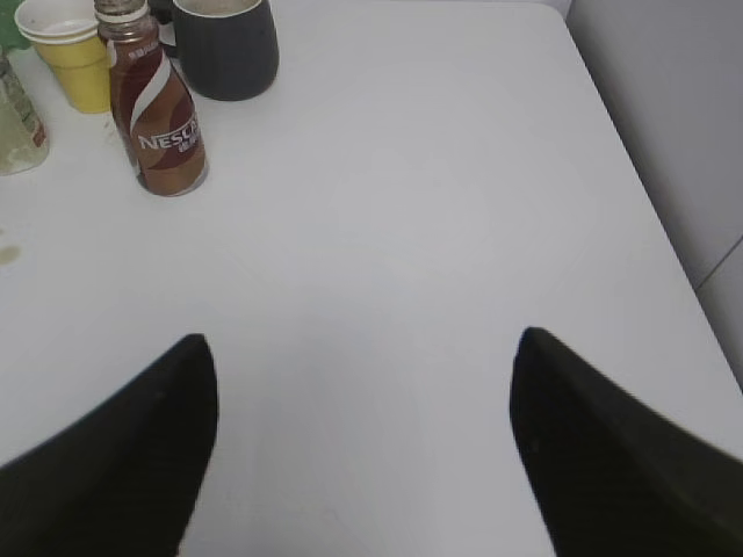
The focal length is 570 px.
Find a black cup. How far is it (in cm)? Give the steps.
Location: (228, 45)
Edges: (178, 50), (278, 50)
Size in the image = 278 - 178 = 100 px
True size: about 8.4 cm
Distance = focal length * true size / size in the image = 570 * 8.4 / 100 = 47.9 cm
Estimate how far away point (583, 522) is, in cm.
8.9
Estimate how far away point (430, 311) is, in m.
0.40
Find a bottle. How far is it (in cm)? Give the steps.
Location: (153, 110)
Edges: (112, 107), (181, 80)
Size in the image = sqrt((181 - 112)^2 + (107 - 80)^2) = 74 px
True size: about 5.0 cm
Distance = focal length * true size / size in the image = 570 * 5.0 / 74 = 38.5 cm
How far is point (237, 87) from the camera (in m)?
0.51
